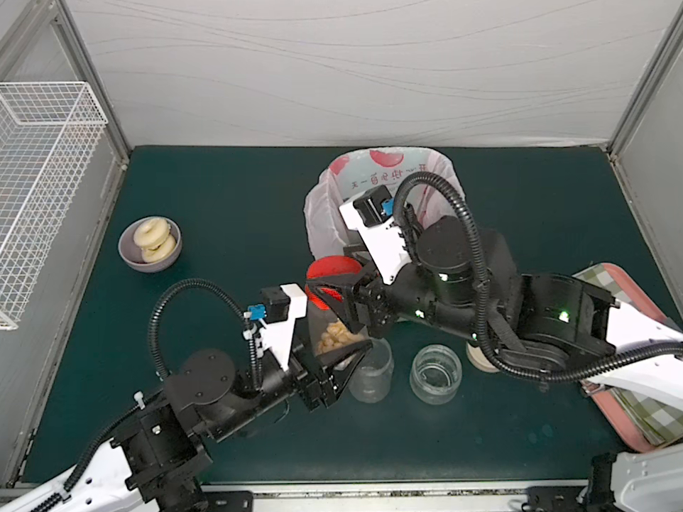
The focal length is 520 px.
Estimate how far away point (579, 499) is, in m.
0.76
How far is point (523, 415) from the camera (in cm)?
85.8
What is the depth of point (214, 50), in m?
1.06
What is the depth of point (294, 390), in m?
0.61
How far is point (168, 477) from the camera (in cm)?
53.4
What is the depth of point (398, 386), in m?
0.87
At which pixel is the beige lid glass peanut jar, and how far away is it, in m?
(436, 373), 0.893 m
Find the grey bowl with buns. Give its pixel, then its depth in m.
(150, 244), 0.983 m
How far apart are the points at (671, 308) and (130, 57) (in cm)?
117.5
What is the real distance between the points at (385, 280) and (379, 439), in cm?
44.6
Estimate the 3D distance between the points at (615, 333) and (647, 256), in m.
0.74
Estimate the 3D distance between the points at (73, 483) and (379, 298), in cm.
34.4
